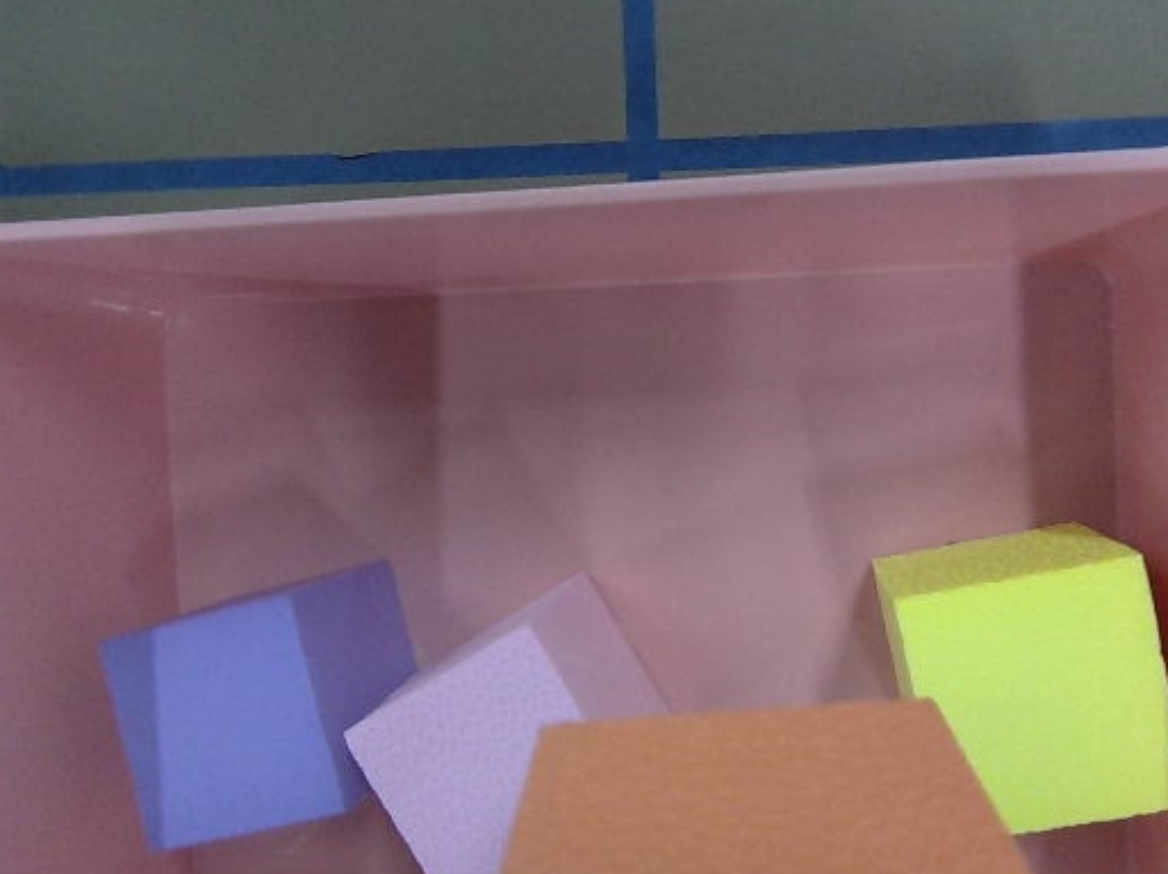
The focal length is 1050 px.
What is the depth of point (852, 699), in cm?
32.0
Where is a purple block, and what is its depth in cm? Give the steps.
Location: (240, 693)
Endpoints: (242, 599), (299, 820)
Size in pixels = √((299 − 242)² + (820 − 599)²) = 228 px
Physical size ≈ 6.1 cm
Distance = focal length × physical size / size in pixels = 1050 × 6.1 / 228 = 28.1 cm
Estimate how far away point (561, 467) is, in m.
0.329
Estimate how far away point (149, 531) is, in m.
0.335
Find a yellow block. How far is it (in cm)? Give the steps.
Location: (1027, 631)
Endpoints: (1003, 539), (1063, 824)
Size in pixels = √((1063 − 1003)² + (824 − 539)²) = 291 px
Physical size ≈ 7.5 cm
Distance = focal length × physical size / size in pixels = 1050 × 7.5 / 291 = 27.1 cm
